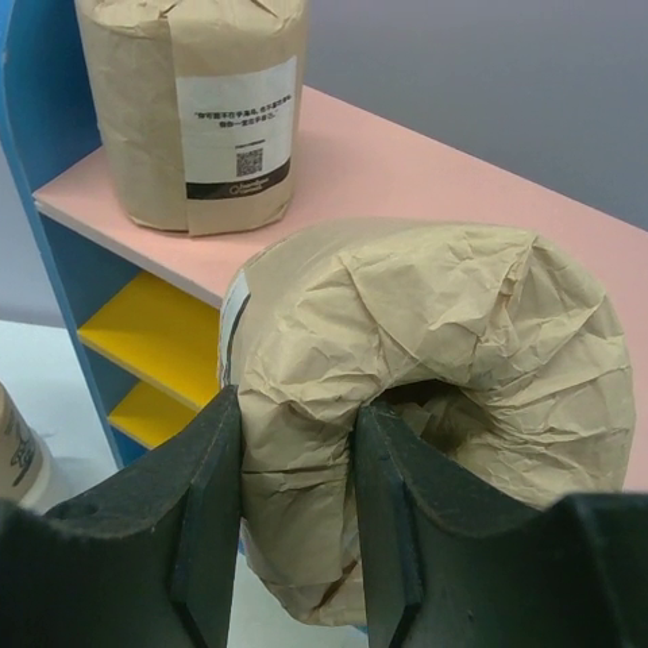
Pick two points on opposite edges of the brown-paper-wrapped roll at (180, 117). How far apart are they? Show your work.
Real size ~ 9.6 cm
Endpoints: (97, 117), (297, 117)
Size in the image = 297 - 97 = 200 px
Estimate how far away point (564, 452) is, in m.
0.14
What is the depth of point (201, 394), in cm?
41.0
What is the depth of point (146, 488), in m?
0.08
